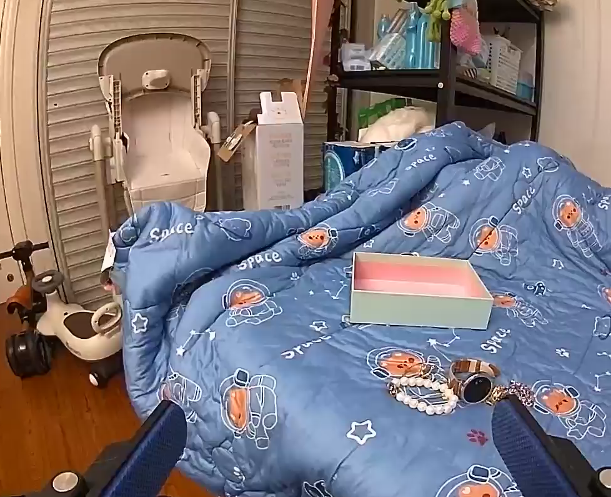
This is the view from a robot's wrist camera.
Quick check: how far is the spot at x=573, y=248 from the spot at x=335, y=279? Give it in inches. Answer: 19.5 inches
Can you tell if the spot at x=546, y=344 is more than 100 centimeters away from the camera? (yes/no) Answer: No
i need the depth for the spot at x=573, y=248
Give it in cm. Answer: 64.0 centimeters
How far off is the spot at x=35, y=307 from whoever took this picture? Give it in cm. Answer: 132.5 centimeters
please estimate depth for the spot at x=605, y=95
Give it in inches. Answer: 44.2 inches
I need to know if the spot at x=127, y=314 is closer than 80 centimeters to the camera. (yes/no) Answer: Yes
